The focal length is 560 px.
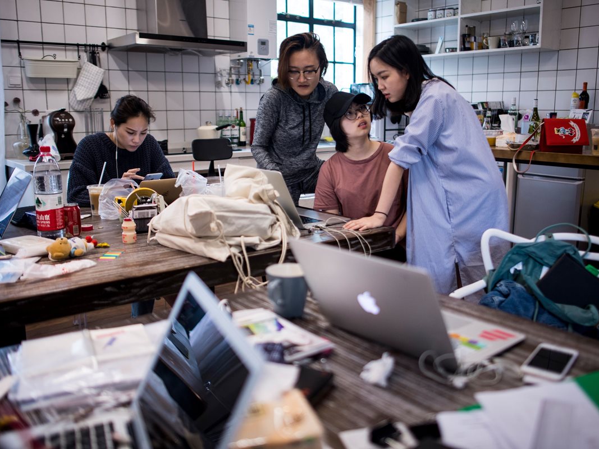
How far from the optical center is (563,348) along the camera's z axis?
3.24ft

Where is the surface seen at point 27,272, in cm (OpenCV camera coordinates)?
(-69, 12, 141)

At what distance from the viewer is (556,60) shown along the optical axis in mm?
4625

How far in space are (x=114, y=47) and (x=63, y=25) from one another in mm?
379

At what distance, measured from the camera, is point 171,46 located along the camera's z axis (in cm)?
408

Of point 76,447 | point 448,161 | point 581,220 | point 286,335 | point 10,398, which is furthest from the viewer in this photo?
point 581,220

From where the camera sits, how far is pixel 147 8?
4205 mm

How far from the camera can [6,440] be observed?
0.48 m

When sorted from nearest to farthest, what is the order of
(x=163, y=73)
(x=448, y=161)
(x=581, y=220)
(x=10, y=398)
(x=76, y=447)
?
(x=76, y=447), (x=10, y=398), (x=448, y=161), (x=581, y=220), (x=163, y=73)

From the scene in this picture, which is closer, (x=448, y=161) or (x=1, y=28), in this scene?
(x=448, y=161)

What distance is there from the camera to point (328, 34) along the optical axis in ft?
19.2

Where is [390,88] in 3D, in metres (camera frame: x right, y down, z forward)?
(0.35, -0.52, 2.16)

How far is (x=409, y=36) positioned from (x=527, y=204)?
253 cm

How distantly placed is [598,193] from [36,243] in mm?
3678

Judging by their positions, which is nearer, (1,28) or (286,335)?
(286,335)

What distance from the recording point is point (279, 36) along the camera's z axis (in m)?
5.51

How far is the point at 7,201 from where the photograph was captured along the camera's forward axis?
1.92 metres

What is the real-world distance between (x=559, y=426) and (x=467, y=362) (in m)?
0.26

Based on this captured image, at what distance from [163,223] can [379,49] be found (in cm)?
106

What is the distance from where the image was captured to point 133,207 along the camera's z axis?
1895 mm

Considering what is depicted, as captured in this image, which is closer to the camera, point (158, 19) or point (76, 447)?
point (76, 447)

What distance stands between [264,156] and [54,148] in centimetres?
132

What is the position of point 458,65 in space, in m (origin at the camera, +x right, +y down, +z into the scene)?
(1.52, -1.52, 5.37)
